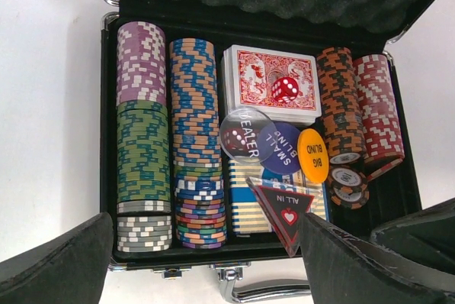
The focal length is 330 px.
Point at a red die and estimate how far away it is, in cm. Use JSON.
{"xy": [284, 91], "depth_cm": 28.7}
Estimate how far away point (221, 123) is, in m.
0.291
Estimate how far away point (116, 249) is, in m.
0.230
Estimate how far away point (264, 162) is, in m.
0.280
